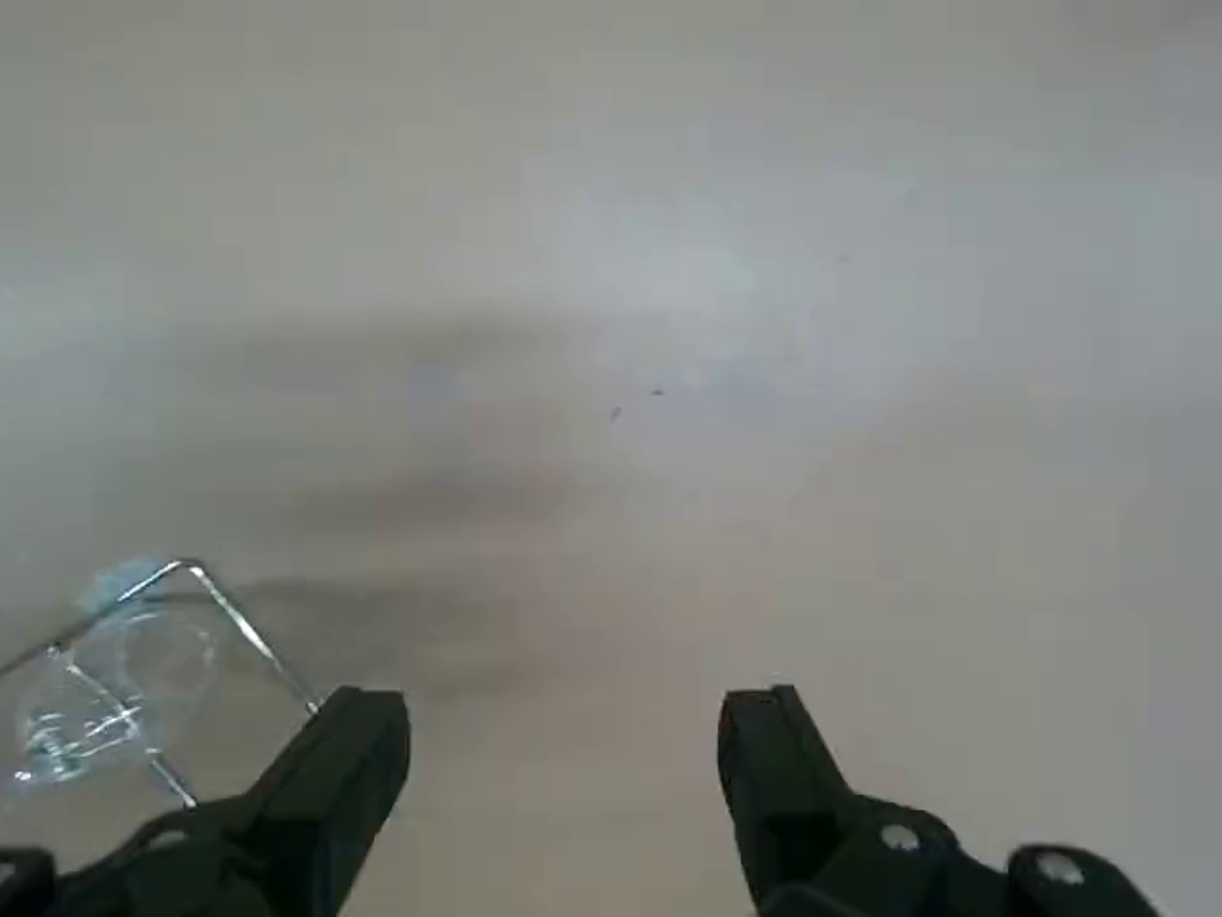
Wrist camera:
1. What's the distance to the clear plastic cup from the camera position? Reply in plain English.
Approximately 51.2 cm.
